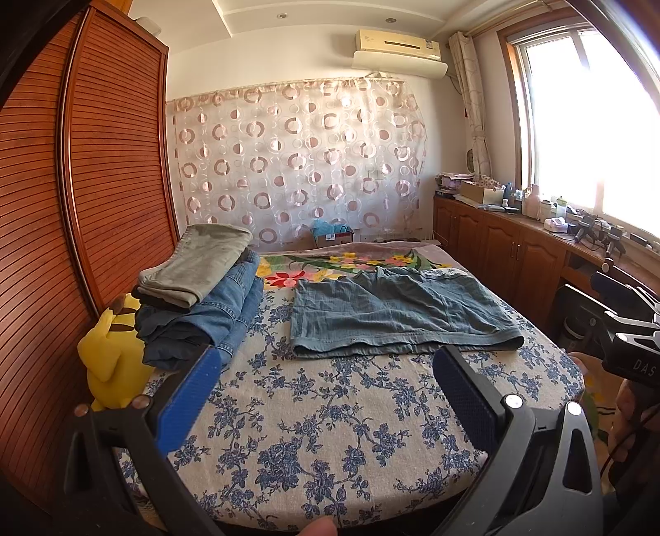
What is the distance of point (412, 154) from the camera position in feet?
6.674

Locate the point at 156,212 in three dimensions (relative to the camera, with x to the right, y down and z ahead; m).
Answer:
(-0.838, -0.304, 1.009)

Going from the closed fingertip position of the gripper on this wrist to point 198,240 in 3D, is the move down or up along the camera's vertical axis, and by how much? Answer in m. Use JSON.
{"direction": "up", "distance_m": 0.100}

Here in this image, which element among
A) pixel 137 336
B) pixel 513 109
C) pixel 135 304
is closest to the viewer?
pixel 137 336

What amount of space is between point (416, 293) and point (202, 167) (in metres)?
2.126

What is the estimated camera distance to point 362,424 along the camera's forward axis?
0.254 metres

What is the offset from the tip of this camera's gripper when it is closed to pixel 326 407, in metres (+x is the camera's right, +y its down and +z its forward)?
(-0.001, 0.128, 0.151)

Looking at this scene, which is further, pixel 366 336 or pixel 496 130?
pixel 496 130

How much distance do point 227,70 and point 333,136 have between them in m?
1.198

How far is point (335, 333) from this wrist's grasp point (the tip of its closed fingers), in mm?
288

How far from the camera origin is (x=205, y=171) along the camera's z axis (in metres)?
1.904

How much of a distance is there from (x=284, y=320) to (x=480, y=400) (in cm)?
42.3

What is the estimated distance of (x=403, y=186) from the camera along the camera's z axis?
2.142 meters

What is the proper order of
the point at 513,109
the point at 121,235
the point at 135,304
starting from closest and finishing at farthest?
1. the point at 135,304
2. the point at 121,235
3. the point at 513,109

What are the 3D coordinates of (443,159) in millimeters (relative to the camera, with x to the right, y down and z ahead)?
(1114, -1107, 2097)

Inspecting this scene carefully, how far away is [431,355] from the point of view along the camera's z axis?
0.346m

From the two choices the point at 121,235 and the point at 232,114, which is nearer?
the point at 121,235

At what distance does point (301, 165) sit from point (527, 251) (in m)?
1.832

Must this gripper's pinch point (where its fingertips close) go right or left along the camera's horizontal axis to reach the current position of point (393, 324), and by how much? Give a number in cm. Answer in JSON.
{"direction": "right", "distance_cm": 11.0}

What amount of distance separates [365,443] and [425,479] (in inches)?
3.13

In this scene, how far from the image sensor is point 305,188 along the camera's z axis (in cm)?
210.1

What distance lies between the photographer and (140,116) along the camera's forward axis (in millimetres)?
756

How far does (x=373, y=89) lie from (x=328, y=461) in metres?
2.434

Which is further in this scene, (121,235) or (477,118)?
(477,118)

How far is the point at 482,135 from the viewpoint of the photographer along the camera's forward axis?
65.97 inches

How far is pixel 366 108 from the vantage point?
184.8 centimetres

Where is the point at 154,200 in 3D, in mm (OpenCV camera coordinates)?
(-846, -359, 989)
